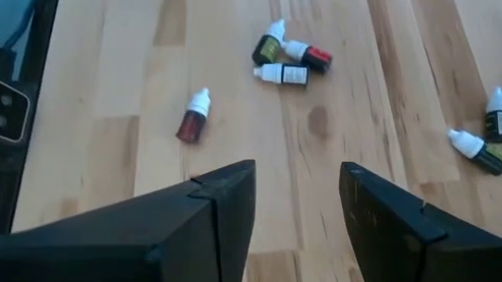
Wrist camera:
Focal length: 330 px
Q: What distance along the pointing axis separates the jaws from the stray bottle @ x=193, y=122 in m?
A: 0.153m
Q: Does the end effector need a leftward or rightward shift to align with the stray bottle @ x=193, y=122?
A: Left
Q: Is the gripper to the left of the white cap @ x=466, y=143 in the image? Reply YES or NO.
A: YES
Q: How far does the white cap @ x=466, y=143 lie from the point of view of this shot in m?
A: 0.259m
